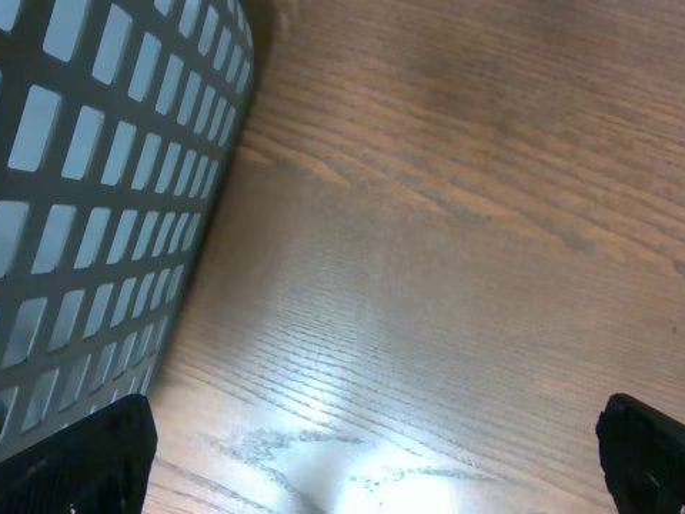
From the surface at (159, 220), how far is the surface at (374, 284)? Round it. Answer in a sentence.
The distance separating the surface at (159, 220) and the surface at (374, 284) is roughly 16 cm.

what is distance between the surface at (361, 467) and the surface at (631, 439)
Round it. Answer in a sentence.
The actual distance between the surface at (361, 467) and the surface at (631, 439) is close to 31 cm.

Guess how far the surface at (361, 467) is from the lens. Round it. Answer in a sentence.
The z-distance from the camera to the surface at (361, 467) is 36 cm.

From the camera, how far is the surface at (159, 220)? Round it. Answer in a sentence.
The depth of the surface at (159, 220) is 26 cm.

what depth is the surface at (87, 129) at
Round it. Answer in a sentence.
The distance from the camera to the surface at (87, 129) is 17 cm.

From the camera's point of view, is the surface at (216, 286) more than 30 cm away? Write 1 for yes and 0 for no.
1

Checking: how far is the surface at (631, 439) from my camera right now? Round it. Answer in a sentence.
In camera coordinates, the surface at (631, 439) has a depth of 8 cm.

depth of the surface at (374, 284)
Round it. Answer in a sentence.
From the lens, the surface at (374, 284) is about 35 cm away.

